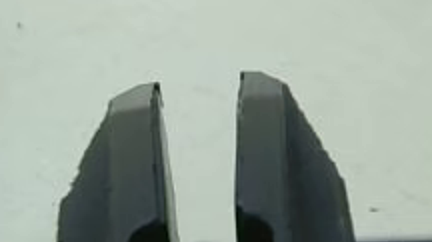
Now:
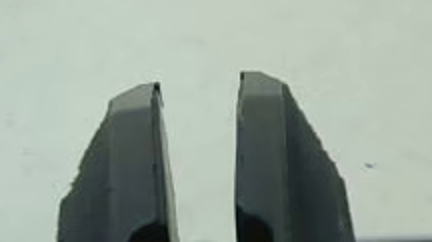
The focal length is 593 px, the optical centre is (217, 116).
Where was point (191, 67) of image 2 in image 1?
[196, 114]
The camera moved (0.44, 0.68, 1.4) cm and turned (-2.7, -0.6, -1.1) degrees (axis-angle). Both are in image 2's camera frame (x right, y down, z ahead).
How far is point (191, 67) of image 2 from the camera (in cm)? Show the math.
In image 1: (196, 114)
Lens distortion: small
With the camera's turn undone = (196, 114) rotated by (2.7, 0.6, 1.1) degrees = (203, 86)
Parallax in y = 86 - 67 = 19 px
Pixels from centre = 86 - 116 = -30 px
Depth = (focal length * move down - pixels from centre * move ahead) / parallax = (593 * 0.68 - (-30) * 1.4) / 19 = (403.24 - (-42)) / 19 = 445.24 / 19 = 23.4 cm
